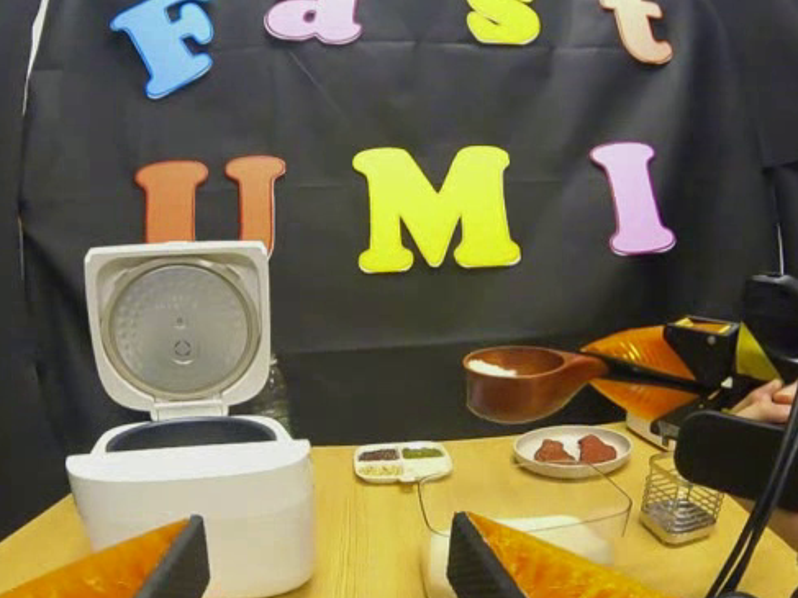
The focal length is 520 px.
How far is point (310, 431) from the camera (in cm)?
101.0
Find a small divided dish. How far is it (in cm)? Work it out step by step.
Pixel: (402, 461)
Endpoints: (353, 463), (453, 463)
Size in pixels = 453 - 353 = 100 px
Actual size ~ 15.6 cm
Depth = focal length * actual size / size in pixels = 520 * 15.6 / 100 = 81.1 cm
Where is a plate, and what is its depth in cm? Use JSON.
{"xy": [571, 451], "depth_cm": 73.2}
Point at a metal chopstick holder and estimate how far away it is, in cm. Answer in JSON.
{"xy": [680, 503], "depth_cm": 46.0}
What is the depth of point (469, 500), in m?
0.640
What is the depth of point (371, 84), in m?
1.030
